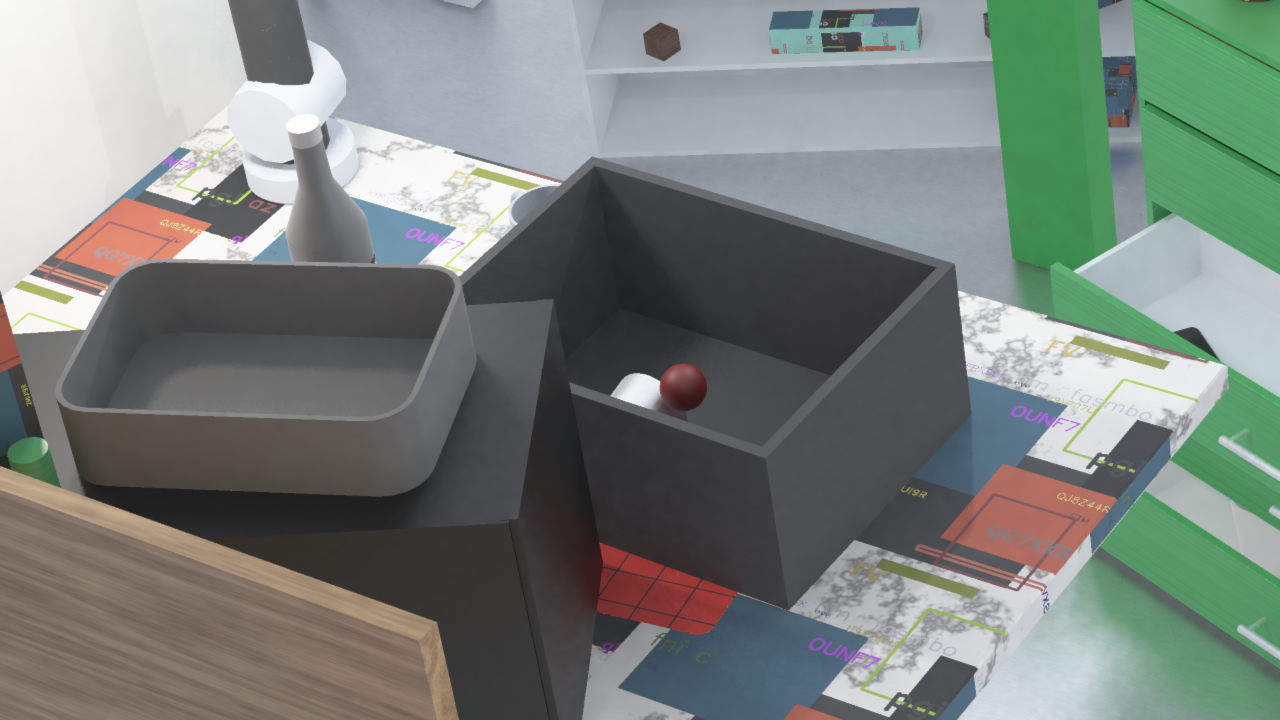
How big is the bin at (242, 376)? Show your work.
Actual span ≈ 32.9 cm
Endpoints: (62, 372), (469, 381)
Span in pixels = √((469 − 62)² + (381 − 372)²) = 407 px
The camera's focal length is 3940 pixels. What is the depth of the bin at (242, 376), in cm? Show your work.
Depth = focal length × actual span ÷ span in pixels = 3940 × 32.9 ÷ 407 = 318.5 cm
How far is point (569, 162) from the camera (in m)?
5.67
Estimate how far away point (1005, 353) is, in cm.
364.0
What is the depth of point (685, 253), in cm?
366.7
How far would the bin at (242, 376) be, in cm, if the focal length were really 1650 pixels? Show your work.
Depth = focal length × actual span ÷ span in pixels = 1650 × 32.9 ÷ 407 = 133.4 cm
